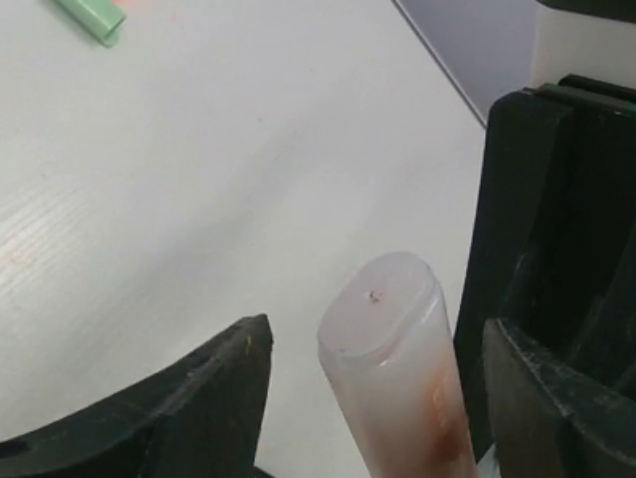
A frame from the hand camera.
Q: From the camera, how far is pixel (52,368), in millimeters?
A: 310 millimeters from the camera.
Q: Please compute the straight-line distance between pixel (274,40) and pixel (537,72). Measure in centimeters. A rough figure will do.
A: Around 37 centimeters, point to point.
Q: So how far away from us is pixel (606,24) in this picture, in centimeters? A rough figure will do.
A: Its depth is about 15 centimeters.
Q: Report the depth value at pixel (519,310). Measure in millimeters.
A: 168 millimeters from the camera.
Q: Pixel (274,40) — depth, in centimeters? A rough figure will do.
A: It's about 51 centimeters away.
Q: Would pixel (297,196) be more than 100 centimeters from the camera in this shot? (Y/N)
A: N
